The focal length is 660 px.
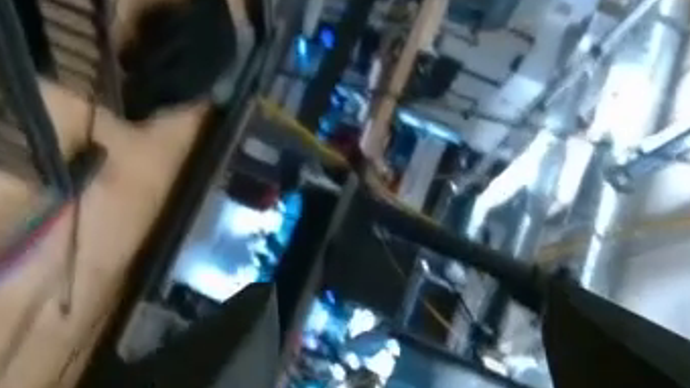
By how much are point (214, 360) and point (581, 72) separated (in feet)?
17.100

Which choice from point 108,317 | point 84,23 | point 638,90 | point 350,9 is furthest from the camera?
point 638,90

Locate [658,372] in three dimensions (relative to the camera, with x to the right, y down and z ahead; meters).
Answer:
(0.035, 0.020, 0.072)

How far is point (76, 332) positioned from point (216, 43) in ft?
0.835

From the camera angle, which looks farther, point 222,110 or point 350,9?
point 350,9

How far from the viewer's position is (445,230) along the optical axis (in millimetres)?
1145

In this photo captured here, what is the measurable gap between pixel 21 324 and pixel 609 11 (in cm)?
512.1

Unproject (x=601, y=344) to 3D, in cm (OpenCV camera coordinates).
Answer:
(3.3, 1.9, 8.3)

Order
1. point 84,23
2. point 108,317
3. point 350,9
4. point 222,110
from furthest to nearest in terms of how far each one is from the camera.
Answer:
point 350,9, point 222,110, point 108,317, point 84,23

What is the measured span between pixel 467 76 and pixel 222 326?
5050 mm

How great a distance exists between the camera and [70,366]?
53.9cm

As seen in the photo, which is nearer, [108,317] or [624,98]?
[108,317]

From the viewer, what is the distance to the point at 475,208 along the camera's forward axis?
4.961 metres

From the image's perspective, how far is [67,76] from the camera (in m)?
0.312

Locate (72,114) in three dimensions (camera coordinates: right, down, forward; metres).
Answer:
(-0.154, -0.045, 0.373)

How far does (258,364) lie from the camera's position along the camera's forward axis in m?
0.089

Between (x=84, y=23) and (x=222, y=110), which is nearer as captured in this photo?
(x=84, y=23)

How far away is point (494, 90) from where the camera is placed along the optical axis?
495.4 centimetres

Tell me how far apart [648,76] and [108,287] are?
4970 millimetres

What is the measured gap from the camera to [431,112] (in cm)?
499.5

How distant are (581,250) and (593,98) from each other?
1143mm

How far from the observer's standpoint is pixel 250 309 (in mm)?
90

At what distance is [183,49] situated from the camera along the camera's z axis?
1.471 feet
